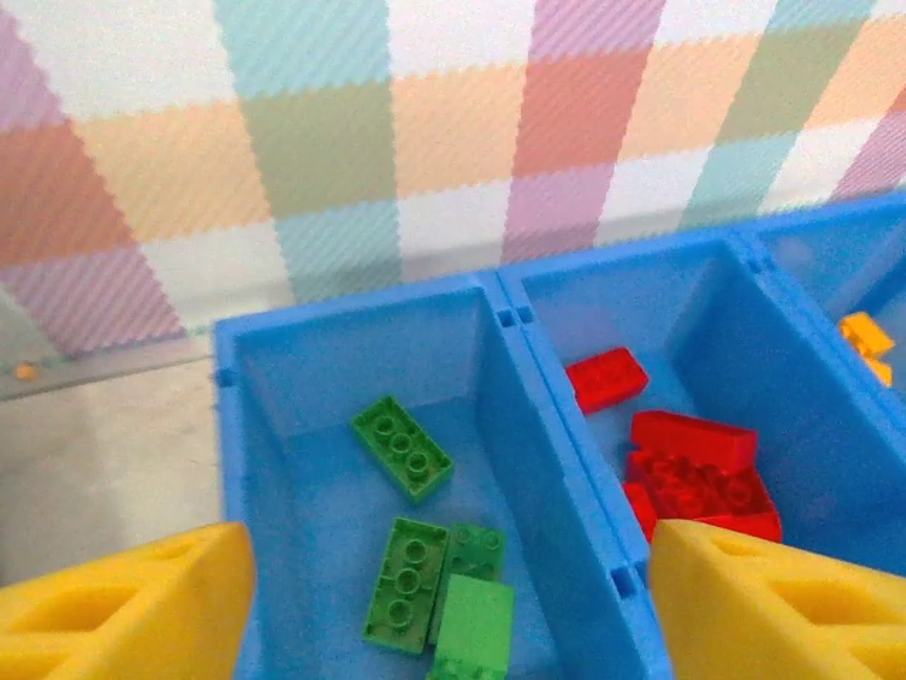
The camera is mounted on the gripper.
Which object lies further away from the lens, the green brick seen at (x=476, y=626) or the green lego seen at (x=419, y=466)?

the green lego

